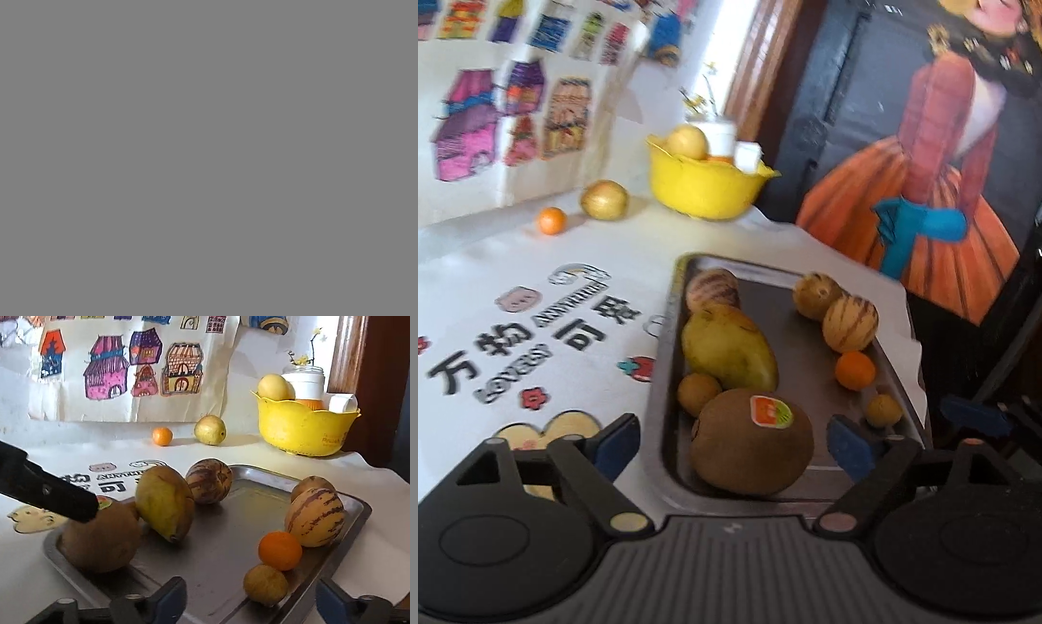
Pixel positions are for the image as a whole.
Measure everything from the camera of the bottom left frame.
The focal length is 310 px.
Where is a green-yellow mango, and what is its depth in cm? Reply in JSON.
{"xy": [165, 503], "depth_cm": 24.4}
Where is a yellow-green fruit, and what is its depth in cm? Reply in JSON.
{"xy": [210, 430], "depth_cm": 52.4}
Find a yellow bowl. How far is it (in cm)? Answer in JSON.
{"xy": [303, 427], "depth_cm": 51.0}
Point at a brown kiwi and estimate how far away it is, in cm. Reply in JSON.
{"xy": [101, 540], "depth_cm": 18.3}
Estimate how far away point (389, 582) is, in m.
0.238
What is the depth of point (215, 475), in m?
0.316
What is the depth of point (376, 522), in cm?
35.4
